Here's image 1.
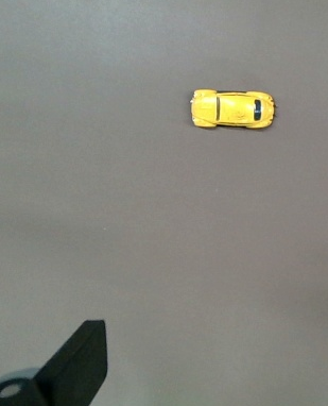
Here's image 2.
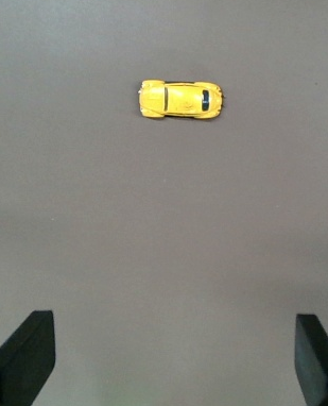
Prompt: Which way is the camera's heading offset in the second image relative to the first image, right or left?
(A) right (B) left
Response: A

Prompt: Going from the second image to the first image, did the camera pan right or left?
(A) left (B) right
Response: A

